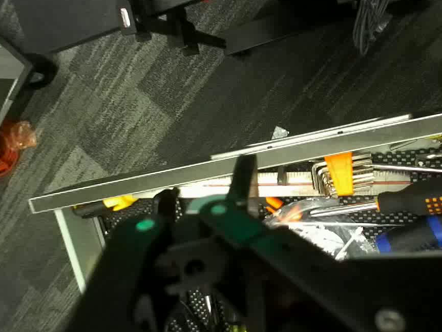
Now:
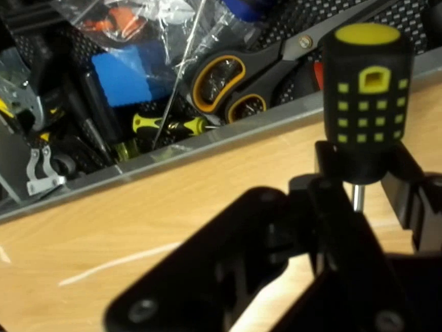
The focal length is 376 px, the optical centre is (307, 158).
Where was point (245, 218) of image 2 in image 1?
on the gripper
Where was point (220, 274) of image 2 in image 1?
on the gripper
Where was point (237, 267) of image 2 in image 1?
on the gripper
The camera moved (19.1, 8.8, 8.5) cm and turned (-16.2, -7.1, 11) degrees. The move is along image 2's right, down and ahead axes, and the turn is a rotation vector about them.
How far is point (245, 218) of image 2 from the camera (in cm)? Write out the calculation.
Match in image 1: it moves with the camera, so can't triangulate
Depth by eye ≈ 10.7 cm
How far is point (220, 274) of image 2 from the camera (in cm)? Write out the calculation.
Match in image 1: it moves with the camera, so can't triangulate
Depth by eye ≈ 9.1 cm
